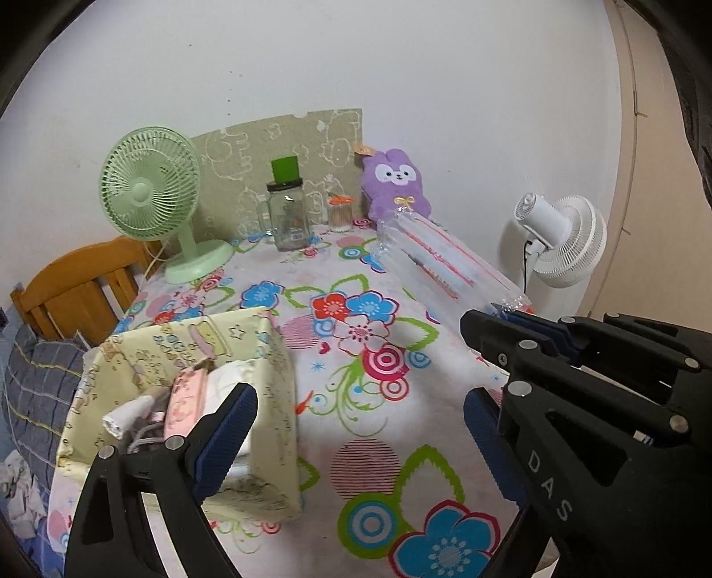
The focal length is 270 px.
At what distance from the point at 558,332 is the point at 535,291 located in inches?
43.01

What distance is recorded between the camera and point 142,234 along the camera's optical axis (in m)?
0.371

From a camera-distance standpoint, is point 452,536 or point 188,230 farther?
point 188,230

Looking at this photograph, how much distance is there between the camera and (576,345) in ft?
0.270

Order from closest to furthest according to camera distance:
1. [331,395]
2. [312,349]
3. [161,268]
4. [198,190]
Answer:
[331,395], [312,349], [198,190], [161,268]

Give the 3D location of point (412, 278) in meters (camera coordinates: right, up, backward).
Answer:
(0.032, 0.019, -0.162)

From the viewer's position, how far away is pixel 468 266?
0.137 m

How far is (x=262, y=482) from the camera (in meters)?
0.112

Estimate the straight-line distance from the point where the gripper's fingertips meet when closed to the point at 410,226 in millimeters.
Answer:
99

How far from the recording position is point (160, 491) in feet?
0.153

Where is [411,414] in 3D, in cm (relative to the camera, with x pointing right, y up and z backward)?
(4.9, -9.7, -24.0)

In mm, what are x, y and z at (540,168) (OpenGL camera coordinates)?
(585, 456, -648)

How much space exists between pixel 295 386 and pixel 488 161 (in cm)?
74.5

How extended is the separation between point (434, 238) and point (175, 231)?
47.2cm

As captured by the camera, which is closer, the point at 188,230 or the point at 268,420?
the point at 268,420

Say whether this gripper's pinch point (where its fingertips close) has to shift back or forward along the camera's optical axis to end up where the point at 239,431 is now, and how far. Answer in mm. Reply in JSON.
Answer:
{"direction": "back", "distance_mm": 40}

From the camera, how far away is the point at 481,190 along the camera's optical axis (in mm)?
674

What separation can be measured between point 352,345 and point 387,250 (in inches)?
6.59

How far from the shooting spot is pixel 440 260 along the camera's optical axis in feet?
0.480

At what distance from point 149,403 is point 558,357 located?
0.312 metres

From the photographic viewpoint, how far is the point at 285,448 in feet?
0.540

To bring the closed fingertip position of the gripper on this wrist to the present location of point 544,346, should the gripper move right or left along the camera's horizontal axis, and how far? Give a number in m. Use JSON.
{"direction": "right", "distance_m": 0.068}

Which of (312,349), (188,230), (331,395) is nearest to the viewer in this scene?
(331,395)

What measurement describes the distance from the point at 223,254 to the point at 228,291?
0.492 ft

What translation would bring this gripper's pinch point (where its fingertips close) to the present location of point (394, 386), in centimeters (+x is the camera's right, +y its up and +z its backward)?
(3.7, -4.2, -13.7)

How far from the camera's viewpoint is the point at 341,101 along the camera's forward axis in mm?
485

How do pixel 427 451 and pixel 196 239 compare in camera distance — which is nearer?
pixel 427 451
